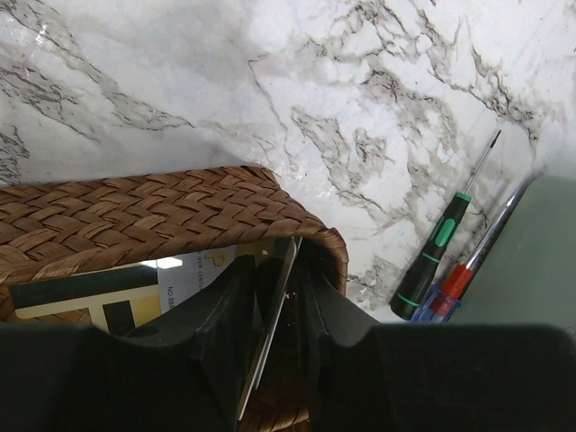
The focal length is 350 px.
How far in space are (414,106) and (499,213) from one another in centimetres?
11.6

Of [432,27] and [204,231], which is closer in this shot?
[204,231]

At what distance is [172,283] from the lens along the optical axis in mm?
190

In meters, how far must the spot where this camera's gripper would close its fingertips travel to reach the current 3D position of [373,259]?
0.12

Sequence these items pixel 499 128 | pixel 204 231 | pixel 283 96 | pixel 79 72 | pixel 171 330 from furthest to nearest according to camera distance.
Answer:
pixel 499 128
pixel 283 96
pixel 79 72
pixel 204 231
pixel 171 330

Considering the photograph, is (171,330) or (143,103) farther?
(143,103)

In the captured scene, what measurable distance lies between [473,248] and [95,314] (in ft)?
0.84

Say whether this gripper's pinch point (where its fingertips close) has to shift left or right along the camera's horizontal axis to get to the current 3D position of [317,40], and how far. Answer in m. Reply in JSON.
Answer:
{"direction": "right", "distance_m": 0.020}

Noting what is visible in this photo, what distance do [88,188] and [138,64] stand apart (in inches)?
2.23

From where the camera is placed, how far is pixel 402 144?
0.713 feet

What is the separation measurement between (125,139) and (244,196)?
0.06 meters

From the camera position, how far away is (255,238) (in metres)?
0.11

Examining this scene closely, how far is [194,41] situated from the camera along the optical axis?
0.15m

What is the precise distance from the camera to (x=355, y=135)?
20.2 centimetres

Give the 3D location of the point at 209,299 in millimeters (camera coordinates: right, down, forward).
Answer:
(-22, 22, 96)

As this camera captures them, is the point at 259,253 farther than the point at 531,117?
No

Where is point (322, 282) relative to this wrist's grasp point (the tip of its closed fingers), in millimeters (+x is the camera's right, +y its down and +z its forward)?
(17, 1, -37)

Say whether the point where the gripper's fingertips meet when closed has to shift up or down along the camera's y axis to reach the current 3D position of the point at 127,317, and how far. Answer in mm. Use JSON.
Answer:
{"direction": "down", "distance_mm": 33}

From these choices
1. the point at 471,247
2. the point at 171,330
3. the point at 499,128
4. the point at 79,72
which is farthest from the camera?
the point at 471,247

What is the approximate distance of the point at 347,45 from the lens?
18.1cm

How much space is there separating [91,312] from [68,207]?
75 mm

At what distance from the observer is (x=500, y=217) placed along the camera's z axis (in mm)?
263

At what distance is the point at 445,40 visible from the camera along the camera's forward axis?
20.2 cm

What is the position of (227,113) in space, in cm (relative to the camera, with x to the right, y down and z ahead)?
(-3.1, -5.2, 17.1)

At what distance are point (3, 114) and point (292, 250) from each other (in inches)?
4.97

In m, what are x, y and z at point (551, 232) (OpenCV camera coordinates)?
(0.183, 0.009, 0.245)

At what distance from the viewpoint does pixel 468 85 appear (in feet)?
0.72
